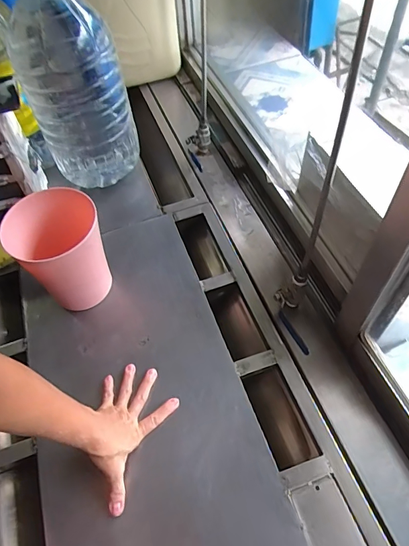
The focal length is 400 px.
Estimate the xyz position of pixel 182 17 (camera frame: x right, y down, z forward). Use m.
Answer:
(-0.066, -0.748, 1.140)

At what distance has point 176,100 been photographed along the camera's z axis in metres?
1.251

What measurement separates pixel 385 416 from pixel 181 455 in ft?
1.026

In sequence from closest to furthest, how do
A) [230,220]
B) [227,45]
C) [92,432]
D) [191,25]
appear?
[92,432] → [230,220] → [191,25] → [227,45]

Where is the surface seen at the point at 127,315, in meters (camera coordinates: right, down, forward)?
(-0.143, 0.078, 0.740)

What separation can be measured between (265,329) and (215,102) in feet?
2.036

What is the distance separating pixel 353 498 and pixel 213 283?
0.399 metres

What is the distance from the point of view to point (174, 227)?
859 millimetres

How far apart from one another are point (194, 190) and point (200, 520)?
2.304 feet

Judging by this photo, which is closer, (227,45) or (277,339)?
(277,339)

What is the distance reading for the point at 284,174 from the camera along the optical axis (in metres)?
0.782

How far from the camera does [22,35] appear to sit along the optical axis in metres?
0.747

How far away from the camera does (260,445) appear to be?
588 millimetres

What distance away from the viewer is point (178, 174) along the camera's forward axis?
100.1 cm

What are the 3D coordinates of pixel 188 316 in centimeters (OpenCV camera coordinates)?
(-3.0, 7.9, 72.9)

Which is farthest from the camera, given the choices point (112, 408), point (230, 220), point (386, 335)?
point (230, 220)

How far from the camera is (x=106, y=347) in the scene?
0.705m

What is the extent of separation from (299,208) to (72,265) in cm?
49.0

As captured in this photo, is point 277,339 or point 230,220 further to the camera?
point 230,220

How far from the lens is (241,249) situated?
0.823 meters

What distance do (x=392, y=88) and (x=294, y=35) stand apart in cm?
85.9

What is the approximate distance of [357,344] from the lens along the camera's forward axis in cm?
63.9

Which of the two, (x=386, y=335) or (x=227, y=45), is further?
(x=227, y=45)
